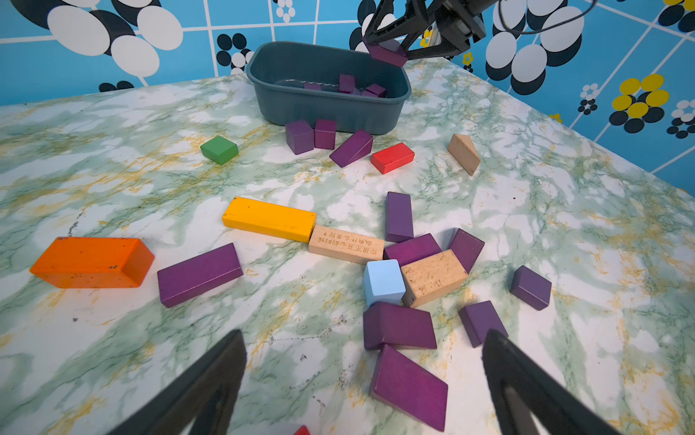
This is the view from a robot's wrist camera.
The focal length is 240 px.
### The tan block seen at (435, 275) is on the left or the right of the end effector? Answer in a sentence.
Relative to the gripper, the tan block seen at (435, 275) is on the right.

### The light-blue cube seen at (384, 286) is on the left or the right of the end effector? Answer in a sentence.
Relative to the gripper, the light-blue cube seen at (384, 286) is on the right.

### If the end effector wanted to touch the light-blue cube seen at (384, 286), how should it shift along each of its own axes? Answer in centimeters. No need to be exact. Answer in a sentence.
The TCP reaches the light-blue cube seen at (384, 286) after a tool-frame translation of 2 centimeters to the right, 7 centimeters down and 9 centimeters forward.

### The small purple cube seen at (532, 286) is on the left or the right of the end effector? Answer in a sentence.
Relative to the gripper, the small purple cube seen at (532, 286) is on the right.

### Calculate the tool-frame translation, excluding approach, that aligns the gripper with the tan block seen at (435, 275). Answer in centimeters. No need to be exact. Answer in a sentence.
To center the tan block seen at (435, 275) on the tool axis, the gripper moves 7 centimeters to the right and 7 centimeters down.

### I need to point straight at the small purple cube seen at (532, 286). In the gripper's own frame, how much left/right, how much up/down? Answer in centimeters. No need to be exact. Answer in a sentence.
The in-plane displacement from the gripper axis to the small purple cube seen at (532, 286) amounts to 17 centimeters to the right and 9 centimeters down.

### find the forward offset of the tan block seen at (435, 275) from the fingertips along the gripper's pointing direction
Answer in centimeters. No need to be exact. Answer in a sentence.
The approach depth from the fingertips to the tan block seen at (435, 275) is about 11 centimeters.

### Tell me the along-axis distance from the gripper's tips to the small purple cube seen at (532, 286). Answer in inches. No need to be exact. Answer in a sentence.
Ignoring sideways offset, the small purple cube seen at (532, 286) is ahead of the fingertips along the tool axis by 5 inches.

